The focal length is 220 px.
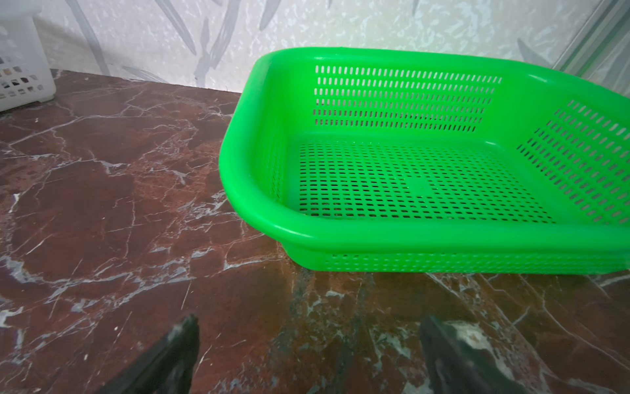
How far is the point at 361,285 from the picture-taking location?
0.185 m

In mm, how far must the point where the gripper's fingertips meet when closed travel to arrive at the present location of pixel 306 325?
78

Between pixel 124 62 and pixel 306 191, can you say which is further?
pixel 124 62

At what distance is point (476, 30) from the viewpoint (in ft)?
1.090

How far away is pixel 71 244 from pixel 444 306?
31.9 centimetres

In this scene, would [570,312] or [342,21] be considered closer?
[570,312]

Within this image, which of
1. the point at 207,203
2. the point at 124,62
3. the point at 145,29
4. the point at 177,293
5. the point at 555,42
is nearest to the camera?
the point at 177,293

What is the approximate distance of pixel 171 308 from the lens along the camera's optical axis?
165 mm

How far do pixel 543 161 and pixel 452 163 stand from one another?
0.099m

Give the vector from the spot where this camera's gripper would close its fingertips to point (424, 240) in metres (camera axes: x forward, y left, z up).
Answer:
(0.004, -0.054, 0.033)

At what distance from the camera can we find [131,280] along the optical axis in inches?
6.96

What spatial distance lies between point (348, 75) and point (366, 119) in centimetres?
6.1

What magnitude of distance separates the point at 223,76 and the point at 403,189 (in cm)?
38.7

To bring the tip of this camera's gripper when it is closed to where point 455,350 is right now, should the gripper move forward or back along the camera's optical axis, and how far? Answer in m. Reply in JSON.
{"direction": "back", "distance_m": 0.022}

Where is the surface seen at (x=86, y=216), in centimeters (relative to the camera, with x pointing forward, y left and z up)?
(21.3, 21.1, -1.6)

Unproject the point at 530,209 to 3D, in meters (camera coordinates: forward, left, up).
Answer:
(0.245, -0.247, -0.011)

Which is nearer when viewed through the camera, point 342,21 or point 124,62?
point 342,21

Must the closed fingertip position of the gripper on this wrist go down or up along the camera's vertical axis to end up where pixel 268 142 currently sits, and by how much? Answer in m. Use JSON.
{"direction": "up", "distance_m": 0.095}

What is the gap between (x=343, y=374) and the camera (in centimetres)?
14.6

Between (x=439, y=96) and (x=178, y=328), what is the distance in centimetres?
35.5

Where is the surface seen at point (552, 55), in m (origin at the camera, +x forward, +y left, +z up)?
(0.336, -0.372, 0.203)

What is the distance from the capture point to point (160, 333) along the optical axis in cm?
15.4

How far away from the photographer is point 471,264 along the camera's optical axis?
161mm

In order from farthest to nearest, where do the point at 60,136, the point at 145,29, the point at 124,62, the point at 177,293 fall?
the point at 124,62, the point at 145,29, the point at 60,136, the point at 177,293

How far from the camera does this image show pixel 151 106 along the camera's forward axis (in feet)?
1.167

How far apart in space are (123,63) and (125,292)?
1.563 ft

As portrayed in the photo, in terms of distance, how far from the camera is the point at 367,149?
30.2cm
